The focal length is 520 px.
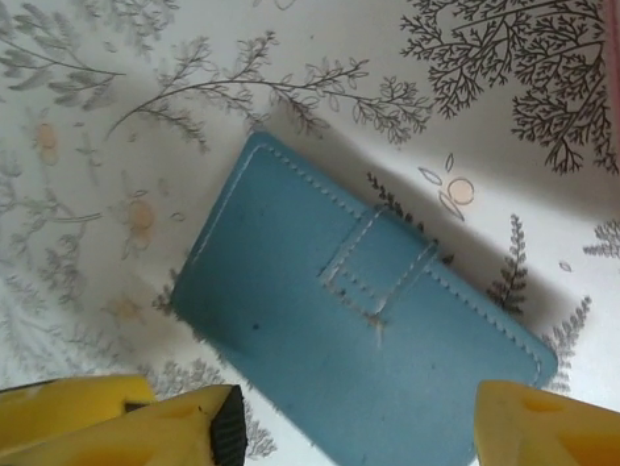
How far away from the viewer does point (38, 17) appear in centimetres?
20.6

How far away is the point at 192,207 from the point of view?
7.50 inches

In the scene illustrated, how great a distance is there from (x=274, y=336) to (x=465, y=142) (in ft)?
0.265

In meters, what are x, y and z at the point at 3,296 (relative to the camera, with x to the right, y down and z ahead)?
(-0.152, 0.032, 0.268)

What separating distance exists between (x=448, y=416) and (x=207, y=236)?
0.292 feet

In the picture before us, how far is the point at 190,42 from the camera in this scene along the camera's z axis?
0.173 m

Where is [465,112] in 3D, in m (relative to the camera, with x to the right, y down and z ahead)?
(0.042, -0.032, 0.133)

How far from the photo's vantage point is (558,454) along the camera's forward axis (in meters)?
0.064

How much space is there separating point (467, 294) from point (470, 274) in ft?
0.049

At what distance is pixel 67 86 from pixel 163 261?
79 millimetres

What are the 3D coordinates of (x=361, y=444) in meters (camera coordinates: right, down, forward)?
(0.016, 0.063, 0.155)

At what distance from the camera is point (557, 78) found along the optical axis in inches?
4.73

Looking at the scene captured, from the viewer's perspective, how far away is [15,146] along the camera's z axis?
0.234 metres

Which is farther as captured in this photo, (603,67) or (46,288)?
(46,288)

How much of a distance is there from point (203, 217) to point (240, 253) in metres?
0.036

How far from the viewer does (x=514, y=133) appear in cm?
12.9

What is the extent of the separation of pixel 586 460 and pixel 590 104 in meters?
0.084

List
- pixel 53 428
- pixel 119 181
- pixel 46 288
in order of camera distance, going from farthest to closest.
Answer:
pixel 46 288 > pixel 119 181 > pixel 53 428

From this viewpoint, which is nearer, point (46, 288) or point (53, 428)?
point (53, 428)

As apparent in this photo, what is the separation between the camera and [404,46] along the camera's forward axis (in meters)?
0.137

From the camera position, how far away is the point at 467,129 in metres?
0.134

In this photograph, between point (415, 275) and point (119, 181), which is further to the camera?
point (119, 181)

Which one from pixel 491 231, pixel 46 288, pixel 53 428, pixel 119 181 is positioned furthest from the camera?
pixel 46 288
